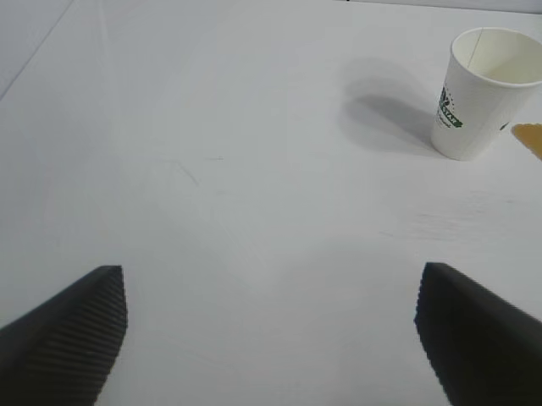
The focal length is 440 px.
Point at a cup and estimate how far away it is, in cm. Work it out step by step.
Position in the image: (472, 118)
Edges: (476, 156), (504, 28)
Span in pixels = sqrt((504 - 476)**2 + (156 - 28)**2) = 131 px
Real span ~ 12.7 cm
Depth = focal length * real span / span in pixels = 440 * 12.7 / 131 = 42.7 cm
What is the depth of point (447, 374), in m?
0.109
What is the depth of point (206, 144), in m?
0.493
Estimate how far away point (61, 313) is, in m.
0.091
